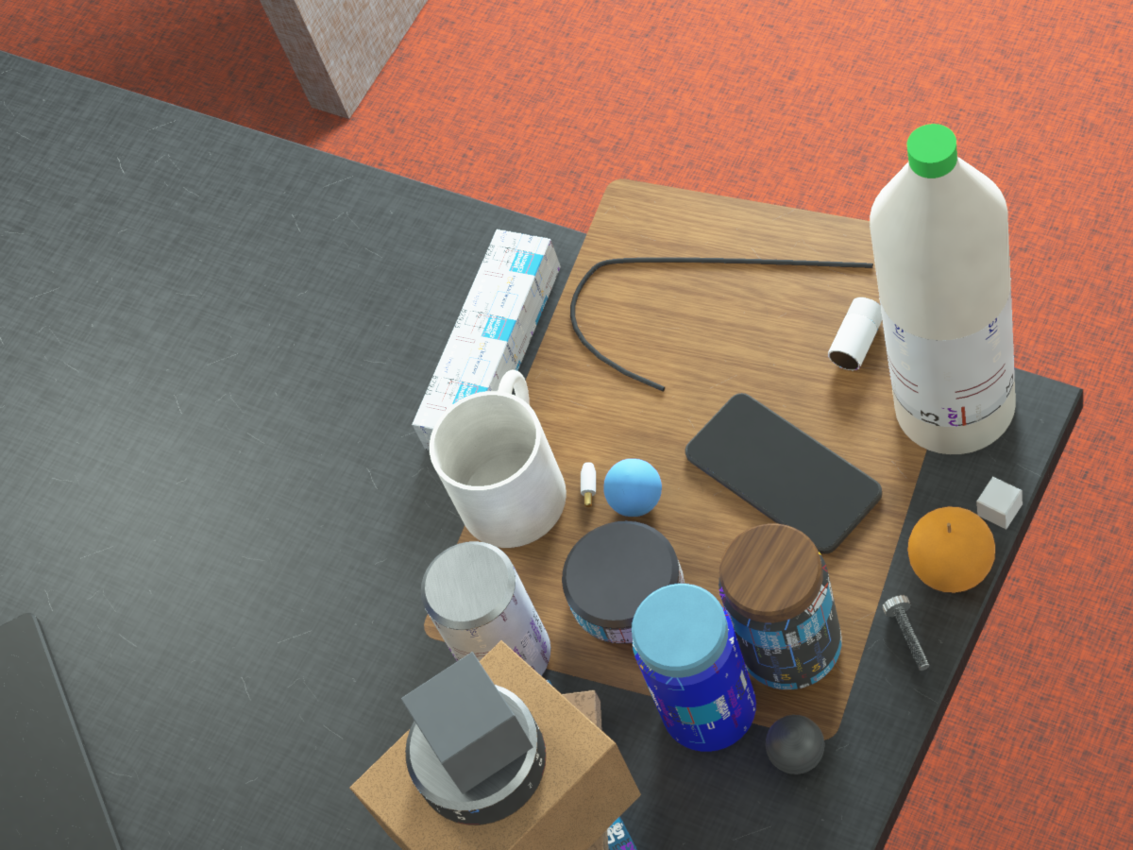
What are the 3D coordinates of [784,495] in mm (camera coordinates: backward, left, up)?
(-1514, -159, -51)

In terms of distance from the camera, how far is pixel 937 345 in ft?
4.553

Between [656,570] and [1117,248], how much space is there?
114.6 centimetres

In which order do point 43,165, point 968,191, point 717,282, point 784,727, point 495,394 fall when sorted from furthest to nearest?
point 43,165 → point 717,282 → point 495,394 → point 784,727 → point 968,191

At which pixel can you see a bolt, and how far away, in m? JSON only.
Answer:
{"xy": [899, 612], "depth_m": 1.444}

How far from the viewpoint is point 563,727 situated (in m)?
1.324

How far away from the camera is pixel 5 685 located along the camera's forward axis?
1.564 meters

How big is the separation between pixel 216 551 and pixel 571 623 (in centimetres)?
29.3

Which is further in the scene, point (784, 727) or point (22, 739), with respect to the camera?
point (22, 739)

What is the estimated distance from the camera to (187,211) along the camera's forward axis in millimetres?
1782

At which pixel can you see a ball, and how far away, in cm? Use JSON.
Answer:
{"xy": [633, 487], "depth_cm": 150.6}

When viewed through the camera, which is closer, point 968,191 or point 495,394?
point 968,191

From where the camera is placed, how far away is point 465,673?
1260mm

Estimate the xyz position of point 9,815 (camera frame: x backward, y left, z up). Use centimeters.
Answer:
(-150.7, 40.4, -28.4)

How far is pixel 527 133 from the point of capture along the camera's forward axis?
2685mm

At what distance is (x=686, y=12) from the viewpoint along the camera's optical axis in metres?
2.734

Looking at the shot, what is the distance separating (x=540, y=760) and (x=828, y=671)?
24.7 centimetres

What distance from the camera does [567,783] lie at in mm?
1304

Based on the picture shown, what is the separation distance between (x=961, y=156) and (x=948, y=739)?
0.757 metres
